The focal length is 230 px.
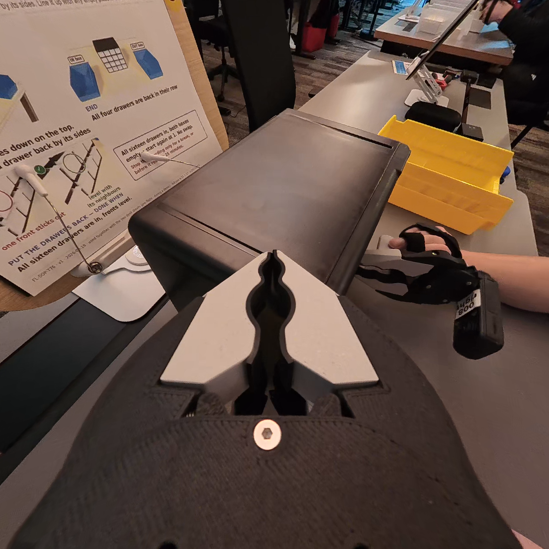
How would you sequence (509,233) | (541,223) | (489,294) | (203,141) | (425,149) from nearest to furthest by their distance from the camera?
(489,294)
(203,141)
(509,233)
(425,149)
(541,223)

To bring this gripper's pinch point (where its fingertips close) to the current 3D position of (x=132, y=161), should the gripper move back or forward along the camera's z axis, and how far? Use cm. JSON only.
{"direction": "forward", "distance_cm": 9.6}

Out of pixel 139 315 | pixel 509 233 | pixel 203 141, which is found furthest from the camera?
pixel 509 233

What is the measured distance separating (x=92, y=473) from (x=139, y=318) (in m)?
0.339

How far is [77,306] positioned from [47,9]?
0.327 m

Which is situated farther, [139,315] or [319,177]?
[139,315]

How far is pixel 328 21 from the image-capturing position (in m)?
3.660

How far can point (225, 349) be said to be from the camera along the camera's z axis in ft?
0.242

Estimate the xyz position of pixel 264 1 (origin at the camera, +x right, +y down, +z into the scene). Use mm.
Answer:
(-34, -940, 792)

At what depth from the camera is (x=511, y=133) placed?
7.909 ft

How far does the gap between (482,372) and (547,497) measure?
0.441 feet

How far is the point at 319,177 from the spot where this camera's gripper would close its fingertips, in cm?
10.4

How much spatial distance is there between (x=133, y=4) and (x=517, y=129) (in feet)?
12.367

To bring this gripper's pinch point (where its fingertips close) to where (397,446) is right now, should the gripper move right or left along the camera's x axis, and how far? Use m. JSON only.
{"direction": "right", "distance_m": 0.026}

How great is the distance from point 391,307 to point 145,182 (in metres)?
0.401

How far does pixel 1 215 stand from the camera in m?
0.179

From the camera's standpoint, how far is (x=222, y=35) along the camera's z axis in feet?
7.021

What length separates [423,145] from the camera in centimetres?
58.9

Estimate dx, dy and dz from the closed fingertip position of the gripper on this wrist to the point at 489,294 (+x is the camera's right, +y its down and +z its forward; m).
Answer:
(0.256, 0.038, 0.121)

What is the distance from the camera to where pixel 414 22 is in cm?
157.4

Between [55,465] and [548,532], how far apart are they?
20.97 inches

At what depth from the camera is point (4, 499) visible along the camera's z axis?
22.9cm

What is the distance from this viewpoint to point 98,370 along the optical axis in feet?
0.984

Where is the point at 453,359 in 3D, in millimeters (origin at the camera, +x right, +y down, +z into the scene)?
(269, 128, 346)

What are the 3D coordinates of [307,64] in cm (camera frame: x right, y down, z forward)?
(47.0, -301.2, 330.8)

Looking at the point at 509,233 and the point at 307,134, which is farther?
the point at 509,233

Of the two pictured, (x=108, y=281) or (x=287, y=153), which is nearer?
(x=287, y=153)
